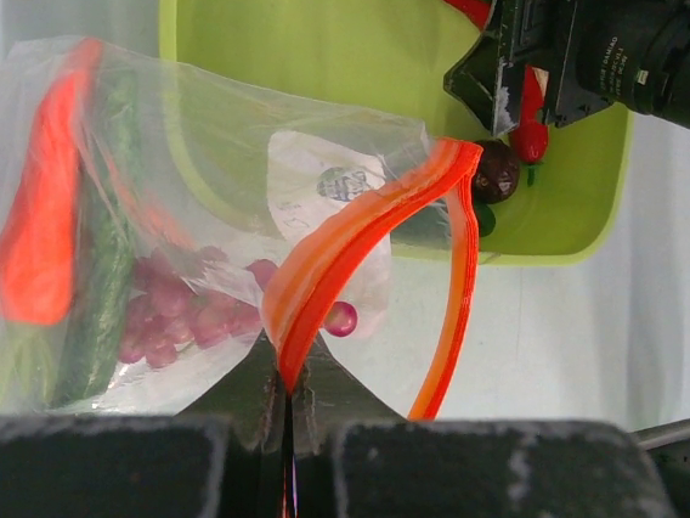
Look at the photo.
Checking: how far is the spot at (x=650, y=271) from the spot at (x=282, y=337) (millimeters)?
About 578 millimeters.
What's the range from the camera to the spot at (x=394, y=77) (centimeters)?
About 40.5 centimeters.
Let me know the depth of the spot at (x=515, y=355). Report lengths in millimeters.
About 491 millimeters.
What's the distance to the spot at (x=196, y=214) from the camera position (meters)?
About 0.308 meters.
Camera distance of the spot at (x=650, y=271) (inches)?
About 23.0 inches.
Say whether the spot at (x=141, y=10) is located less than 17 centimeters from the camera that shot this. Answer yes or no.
No.
